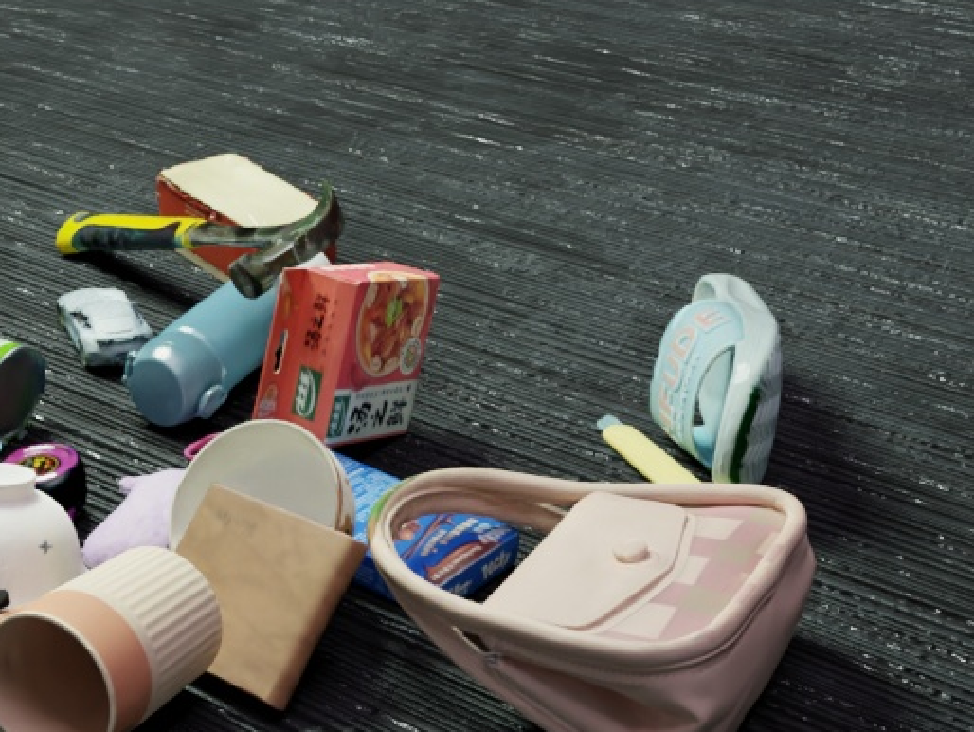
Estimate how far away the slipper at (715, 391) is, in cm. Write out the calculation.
Edge pixels: (747, 282), (712, 478)
True size across the view ≈ 13.5 cm
Size in the image = sqrt((747 - 712)^2 + (478 - 282)^2) = 199 px
Focal length ≈ 1740 px
Distance = focal length * true size / size in the image = 1740 * 13.5 / 199 = 118.0 cm
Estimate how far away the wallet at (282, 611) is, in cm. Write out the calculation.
Edge pixels: (292, 513), (209, 675)
True size across the view ≈ 10.0 cm
Size in the image = sqrt((292 - 209)^2 + (675 - 513)^2) = 182 px
Distance = focal length * true size / size in the image = 1740 * 10.0 / 182 = 95.6 cm
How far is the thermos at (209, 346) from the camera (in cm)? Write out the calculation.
Edge pixels: (132, 401), (275, 291)
True size across the view ≈ 13.1 cm
Size in the image = sqrt((275 - 132)^2 + (401 - 291)^2) = 180 px
Distance = focal length * true size / size in the image = 1740 * 13.1 / 180 = 126.6 cm
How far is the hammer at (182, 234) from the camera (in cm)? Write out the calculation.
Edge pixels: (60, 253), (344, 222)
True size across the view ≈ 22.1 cm
Size in the image = sqrt((344 - 60)^2 + (253 - 222)^2) = 286 px
Distance = focal length * true size / size in the image = 1740 * 22.1 / 286 = 134.5 cm
